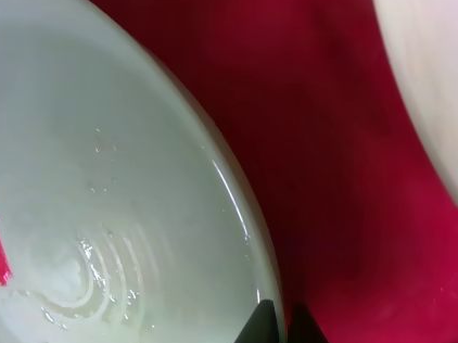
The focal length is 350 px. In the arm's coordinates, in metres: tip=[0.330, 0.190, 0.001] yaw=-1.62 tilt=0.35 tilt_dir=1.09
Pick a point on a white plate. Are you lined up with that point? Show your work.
White plate: pixel (140, 281)
Going straight down, the gripper lands at: (289, 302)
Offset right in the image: about -0.052 m
Offset up in the image: about -0.004 m
Image right, in the arm's axes = (cos(yaw), sin(yaw)) = (cos(-1.62), sin(-1.62)) = (-0.049, -0.999)
Image up, in the arm's axes = (-sin(yaw), cos(yaw)) = (0.999, -0.049)
Move = offset right * image right + offset up * image up = -0.052 * (-0.049, -0.999) + (-0.004) * (0.999, -0.049) = (-0.001, 0.052) m
Target = tip + move = (0.330, 0.190) + (-0.001, 0.052) = (0.329, 0.242) m
Length of the move = sqrt((-0.001)^2 + 0.052^2) = 0.052 m
Lined up (within 0.02 m)? 0.052 >= 0.02, so no
